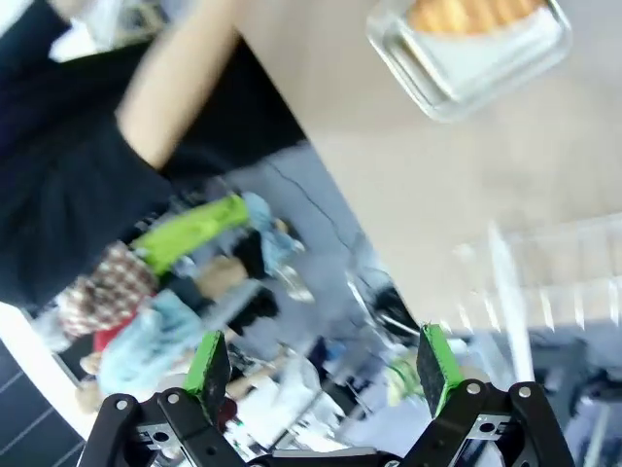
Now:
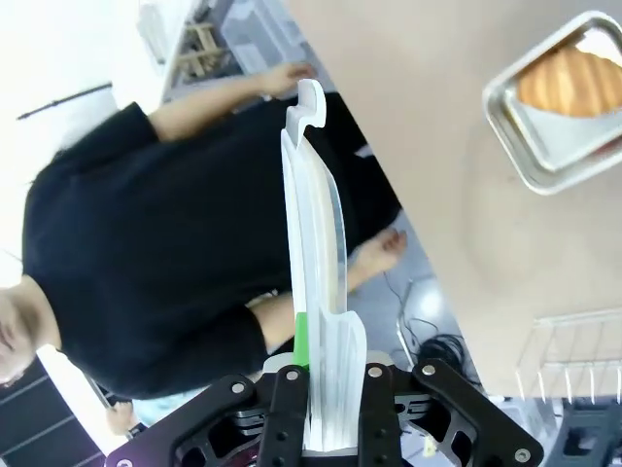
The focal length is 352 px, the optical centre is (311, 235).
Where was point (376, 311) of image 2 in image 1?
[328, 264]
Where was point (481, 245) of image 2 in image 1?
[394, 179]
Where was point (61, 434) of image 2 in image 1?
[44, 426]
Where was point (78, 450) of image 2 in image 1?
[62, 441]
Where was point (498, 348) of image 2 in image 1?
[426, 284]
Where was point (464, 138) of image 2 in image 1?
[364, 74]
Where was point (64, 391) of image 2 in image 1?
[40, 382]
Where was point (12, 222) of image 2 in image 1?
out of view
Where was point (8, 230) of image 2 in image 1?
out of view
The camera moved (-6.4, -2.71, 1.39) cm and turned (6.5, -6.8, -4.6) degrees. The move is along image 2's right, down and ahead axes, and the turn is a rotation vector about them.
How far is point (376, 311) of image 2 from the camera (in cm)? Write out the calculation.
Same point in image 1: (328, 264)
Lens distortion: small
Corrected for the turn = (328, 264) rotated by (-6.5, 6.8, 4.6) degrees = (367, 308)
Disparity in x = 367 − 376 = -9 px, too small to triangulate
Depth by eye ≈ 215.8 cm
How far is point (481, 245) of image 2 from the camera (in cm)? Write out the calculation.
Same point in image 1: (394, 179)
Lens distortion: too large to triangulate
Depth by eye ≈ 46.4 cm
